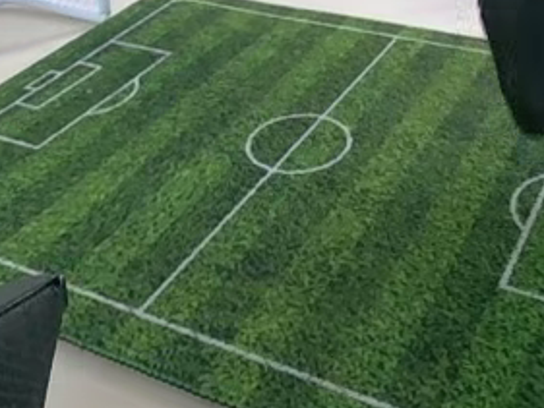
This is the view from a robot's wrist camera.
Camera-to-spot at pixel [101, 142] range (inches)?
Looks like 10.1 inches.

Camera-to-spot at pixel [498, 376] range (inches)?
Looks like 6.5 inches.

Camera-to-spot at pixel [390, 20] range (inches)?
Looks like 13.0 inches.

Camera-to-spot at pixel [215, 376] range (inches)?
Looks like 6.7 inches.

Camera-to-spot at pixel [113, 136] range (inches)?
Looks like 10.2 inches.

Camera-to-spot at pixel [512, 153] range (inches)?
Looks like 9.3 inches.

